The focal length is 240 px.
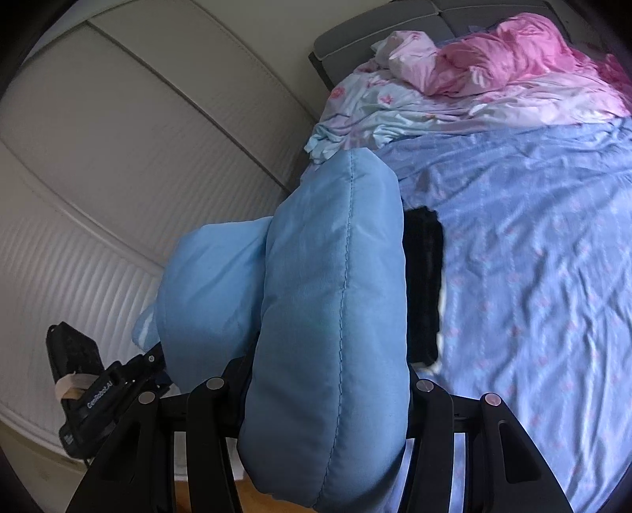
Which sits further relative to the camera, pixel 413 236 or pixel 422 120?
pixel 422 120

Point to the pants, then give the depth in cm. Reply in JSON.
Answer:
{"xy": [424, 284], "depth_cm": 29.0}

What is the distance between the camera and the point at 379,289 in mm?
86

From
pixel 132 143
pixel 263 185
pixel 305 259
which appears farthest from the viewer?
pixel 263 185

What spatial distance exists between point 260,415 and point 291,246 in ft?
0.228

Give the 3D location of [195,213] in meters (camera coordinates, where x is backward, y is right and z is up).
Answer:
(-1.030, -0.593, 0.275)

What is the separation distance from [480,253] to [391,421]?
379 mm

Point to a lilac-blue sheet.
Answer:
[533, 256]

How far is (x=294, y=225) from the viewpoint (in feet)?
0.365

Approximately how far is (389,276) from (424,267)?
0.786ft

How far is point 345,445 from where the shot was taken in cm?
5.7

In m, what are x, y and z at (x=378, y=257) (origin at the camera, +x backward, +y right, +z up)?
(-0.091, 0.022, 0.005)

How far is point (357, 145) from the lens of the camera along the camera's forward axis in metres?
0.684

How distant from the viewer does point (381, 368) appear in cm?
7.0

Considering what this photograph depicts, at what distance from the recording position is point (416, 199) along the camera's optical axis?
1.438 ft

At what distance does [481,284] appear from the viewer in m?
0.322

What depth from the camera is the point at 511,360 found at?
0.799ft

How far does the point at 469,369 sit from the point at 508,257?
18.7 centimetres

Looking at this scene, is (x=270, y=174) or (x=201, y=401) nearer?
(x=201, y=401)
